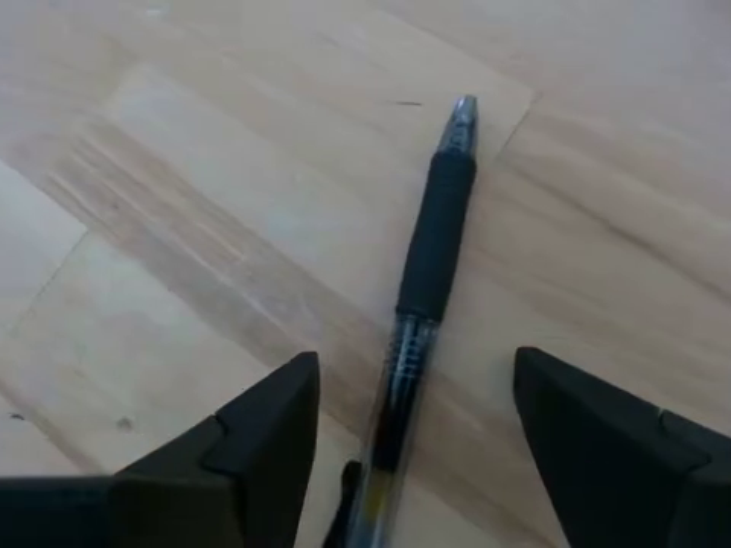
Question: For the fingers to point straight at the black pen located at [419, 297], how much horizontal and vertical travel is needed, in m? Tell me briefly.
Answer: Shift 0.000 m to the right and 0.016 m up.

